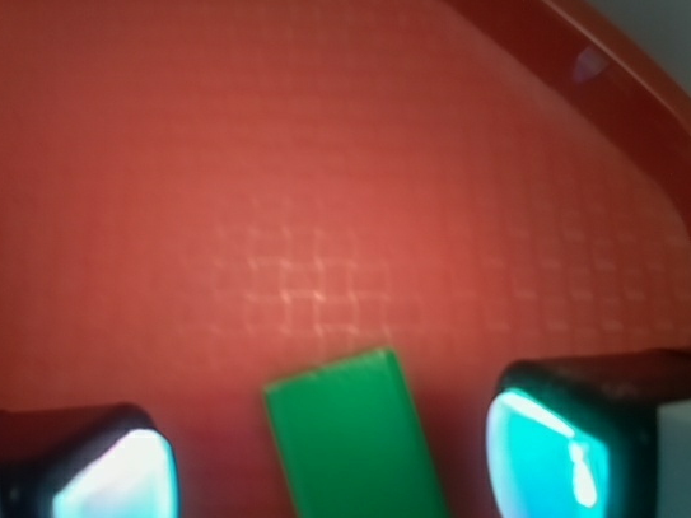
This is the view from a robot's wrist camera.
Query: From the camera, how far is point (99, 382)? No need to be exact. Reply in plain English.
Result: The camera is separated from point (99, 382) by 10 cm.
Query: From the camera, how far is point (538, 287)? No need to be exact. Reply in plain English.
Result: The camera is separated from point (538, 287) by 12 cm.
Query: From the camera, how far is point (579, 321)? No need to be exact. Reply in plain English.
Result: The camera is separated from point (579, 321) by 12 cm.
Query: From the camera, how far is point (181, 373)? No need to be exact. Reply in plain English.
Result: The camera is separated from point (181, 373) by 10 cm.
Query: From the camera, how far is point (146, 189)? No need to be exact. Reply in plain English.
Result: The camera is separated from point (146, 189) by 11 cm.
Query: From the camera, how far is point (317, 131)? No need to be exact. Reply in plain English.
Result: The camera is separated from point (317, 131) by 12 cm.
